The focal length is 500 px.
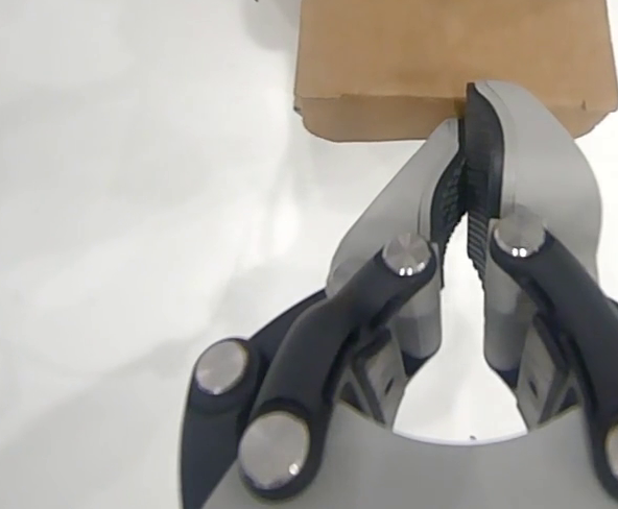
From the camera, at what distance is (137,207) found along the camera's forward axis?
9.12 inches

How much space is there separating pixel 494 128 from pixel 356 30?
41mm

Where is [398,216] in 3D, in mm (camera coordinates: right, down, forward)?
(17, -7, 94)

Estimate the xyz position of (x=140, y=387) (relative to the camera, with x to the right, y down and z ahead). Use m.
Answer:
(-0.069, 0.055, 0.261)

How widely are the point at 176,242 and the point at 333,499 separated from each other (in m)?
0.184

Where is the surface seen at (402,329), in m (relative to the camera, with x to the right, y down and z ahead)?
(0.016, 0.012, 0.086)

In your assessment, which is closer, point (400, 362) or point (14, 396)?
point (400, 362)

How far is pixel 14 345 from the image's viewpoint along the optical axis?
0.254 metres

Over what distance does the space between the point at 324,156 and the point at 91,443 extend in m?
0.164

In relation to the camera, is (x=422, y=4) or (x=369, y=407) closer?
(x=369, y=407)

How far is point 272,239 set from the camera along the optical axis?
0.236 metres

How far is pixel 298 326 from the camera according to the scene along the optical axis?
8.2 cm

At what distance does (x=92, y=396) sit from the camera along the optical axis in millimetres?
263

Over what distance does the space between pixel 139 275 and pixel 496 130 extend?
186mm

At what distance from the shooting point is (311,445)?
68 mm

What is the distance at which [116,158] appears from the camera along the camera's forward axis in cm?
22.4

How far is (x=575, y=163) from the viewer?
0.084 meters

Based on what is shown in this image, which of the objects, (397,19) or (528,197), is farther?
(397,19)

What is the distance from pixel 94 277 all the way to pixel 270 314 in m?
0.074

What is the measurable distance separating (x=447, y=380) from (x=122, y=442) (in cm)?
14.9

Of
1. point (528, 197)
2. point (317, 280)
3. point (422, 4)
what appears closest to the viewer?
point (528, 197)

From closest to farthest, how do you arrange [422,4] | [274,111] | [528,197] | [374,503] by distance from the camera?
[374,503]
[528,197]
[422,4]
[274,111]

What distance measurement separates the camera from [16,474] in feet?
0.908
